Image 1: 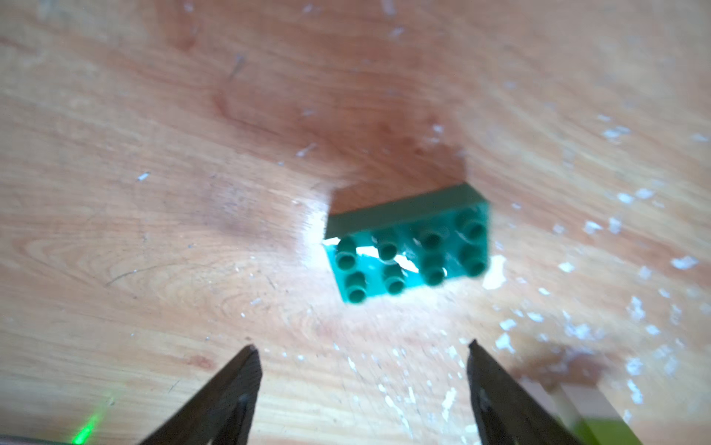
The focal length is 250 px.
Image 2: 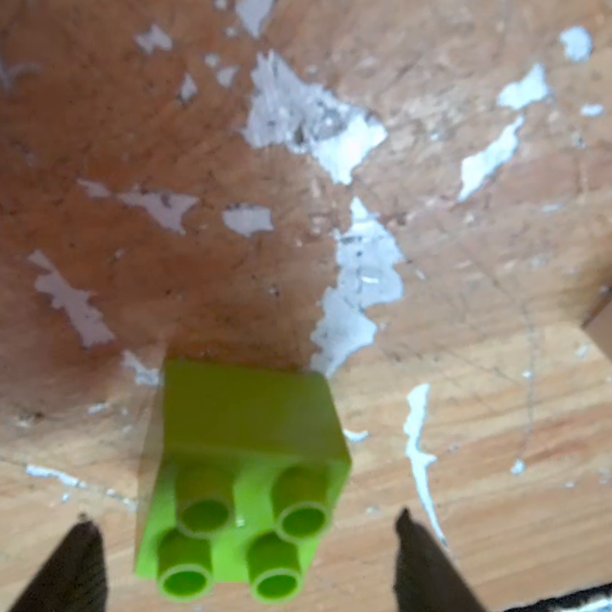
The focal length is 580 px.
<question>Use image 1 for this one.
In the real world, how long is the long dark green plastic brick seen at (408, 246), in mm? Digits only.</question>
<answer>60</answer>
